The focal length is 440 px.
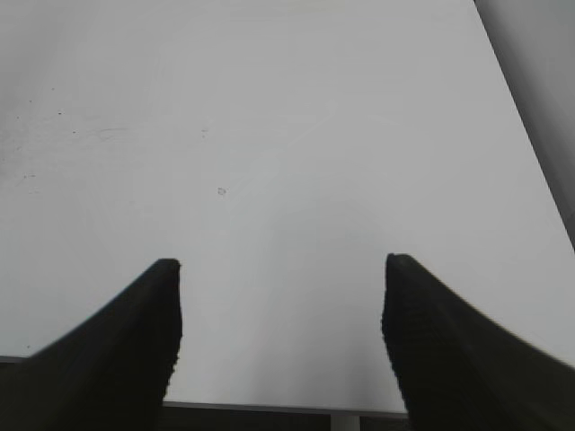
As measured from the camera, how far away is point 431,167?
0.433 meters

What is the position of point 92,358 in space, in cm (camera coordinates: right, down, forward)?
(-3.3, 2.6, 7.3)

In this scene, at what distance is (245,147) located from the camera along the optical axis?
0.439 meters

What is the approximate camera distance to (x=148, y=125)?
17.80 inches

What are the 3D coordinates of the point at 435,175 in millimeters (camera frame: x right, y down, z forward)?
(141, -23, 427)

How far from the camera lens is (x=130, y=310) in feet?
0.293

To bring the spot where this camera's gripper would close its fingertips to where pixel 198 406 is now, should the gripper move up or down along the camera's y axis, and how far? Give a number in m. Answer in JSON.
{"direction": "down", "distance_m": 0.115}

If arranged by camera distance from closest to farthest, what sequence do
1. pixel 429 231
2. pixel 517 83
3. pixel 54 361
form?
pixel 54 361
pixel 429 231
pixel 517 83

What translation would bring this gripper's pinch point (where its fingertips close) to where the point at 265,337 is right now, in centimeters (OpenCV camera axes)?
(-1.7, 7.7, 20.7)

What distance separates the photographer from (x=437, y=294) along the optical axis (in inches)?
3.77

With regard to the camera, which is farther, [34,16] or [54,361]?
[34,16]

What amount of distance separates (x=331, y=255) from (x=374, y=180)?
0.094 meters

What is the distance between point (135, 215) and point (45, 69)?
236 mm

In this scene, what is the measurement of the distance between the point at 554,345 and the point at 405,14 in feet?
1.447

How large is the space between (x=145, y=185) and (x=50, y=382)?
35.5cm

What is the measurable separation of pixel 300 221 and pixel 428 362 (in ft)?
0.982

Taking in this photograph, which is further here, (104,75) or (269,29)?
(269,29)

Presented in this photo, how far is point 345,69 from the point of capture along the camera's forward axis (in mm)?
518

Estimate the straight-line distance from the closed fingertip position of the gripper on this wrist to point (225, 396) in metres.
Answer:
0.217

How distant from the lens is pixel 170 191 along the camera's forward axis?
15.86 inches

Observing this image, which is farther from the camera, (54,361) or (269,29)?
(269,29)

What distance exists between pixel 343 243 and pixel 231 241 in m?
0.096

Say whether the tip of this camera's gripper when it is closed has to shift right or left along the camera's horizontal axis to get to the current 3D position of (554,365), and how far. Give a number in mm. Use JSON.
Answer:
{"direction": "right", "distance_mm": 44}

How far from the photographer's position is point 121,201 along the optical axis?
0.394 m

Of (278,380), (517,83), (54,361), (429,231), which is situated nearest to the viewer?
(54,361)

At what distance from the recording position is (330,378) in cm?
31.3

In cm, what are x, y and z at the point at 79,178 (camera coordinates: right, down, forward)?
(-19.3, -1.9, 40.8)
